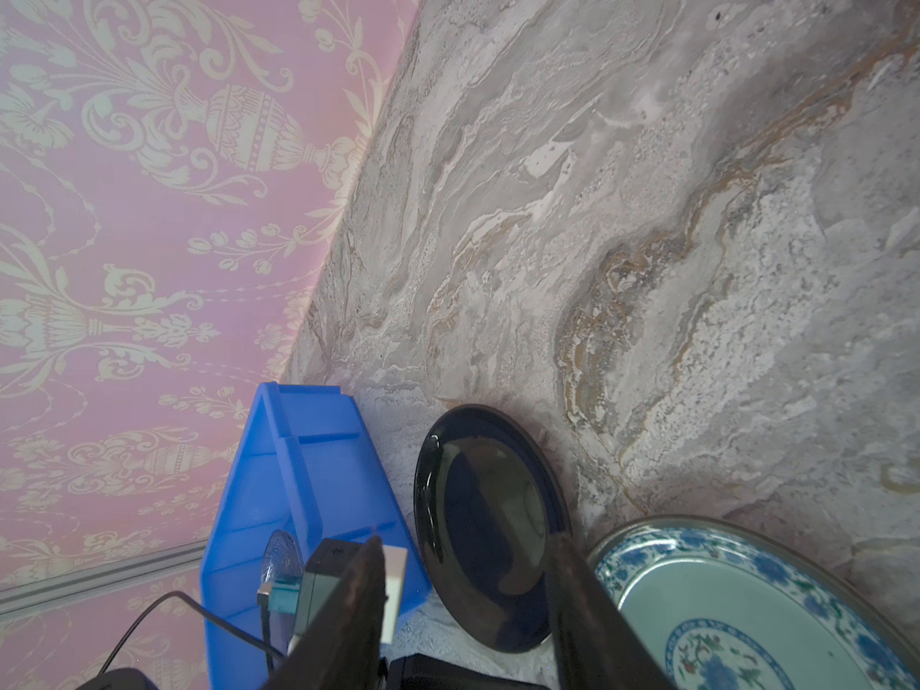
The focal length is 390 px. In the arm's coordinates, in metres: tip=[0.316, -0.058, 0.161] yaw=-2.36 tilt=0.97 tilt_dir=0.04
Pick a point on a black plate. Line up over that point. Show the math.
Black plate: at (482, 524)
Where the gripper would land: (681, 474)
Error right in the picture ≈ -0.136 m
Error up in the picture ≈ -0.052 m
Picture right, in the arm's axes = (cos(yaw), sin(yaw)) = (cos(-2.36), sin(-2.36)) = (-0.710, -0.704)
Picture up, in the arm's axes = (-sin(yaw), cos(yaw)) = (0.704, -0.710)
Move = error right * picture right + error up * picture up = -0.136 * (-0.710, -0.704) + (-0.052) * (0.704, -0.710) = (0.060, 0.133) m
Target = tip + move = (0.316, -0.058) + (0.060, 0.133) = (0.376, 0.075) m
Length of the move = sqrt(0.060^2 + 0.133^2) = 0.146 m
Lined up before moving (within 0.02 m)? 0.146 >= 0.02, so no
